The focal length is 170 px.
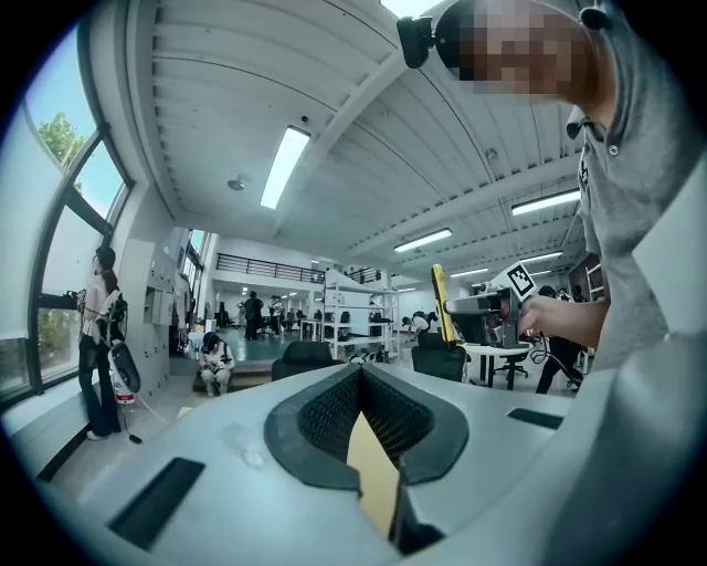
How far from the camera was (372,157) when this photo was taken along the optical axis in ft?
5.306

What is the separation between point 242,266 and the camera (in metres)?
5.267

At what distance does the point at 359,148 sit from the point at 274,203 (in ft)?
3.931

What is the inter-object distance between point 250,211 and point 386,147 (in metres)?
2.400

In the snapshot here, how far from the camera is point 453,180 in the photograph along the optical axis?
1.844 metres

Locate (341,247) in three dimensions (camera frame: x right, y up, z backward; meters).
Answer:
(-0.414, 0.851, -4.023)

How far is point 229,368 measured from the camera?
179.3 cm

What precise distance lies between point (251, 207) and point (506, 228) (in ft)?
16.127

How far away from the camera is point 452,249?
392.8 centimetres

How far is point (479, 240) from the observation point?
3399 millimetres

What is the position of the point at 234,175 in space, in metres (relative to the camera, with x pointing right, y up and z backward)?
(-1.609, 1.383, -1.644)

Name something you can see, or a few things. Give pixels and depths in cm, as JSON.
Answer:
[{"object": "knife", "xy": [442, 305], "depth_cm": 27.9}]

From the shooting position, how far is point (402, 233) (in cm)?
299.0

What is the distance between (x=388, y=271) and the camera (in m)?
4.722

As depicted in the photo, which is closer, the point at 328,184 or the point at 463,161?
the point at 463,161

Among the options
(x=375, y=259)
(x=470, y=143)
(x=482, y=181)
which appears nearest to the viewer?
(x=470, y=143)

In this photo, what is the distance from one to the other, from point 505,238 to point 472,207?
1902mm

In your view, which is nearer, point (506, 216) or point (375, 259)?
point (506, 216)
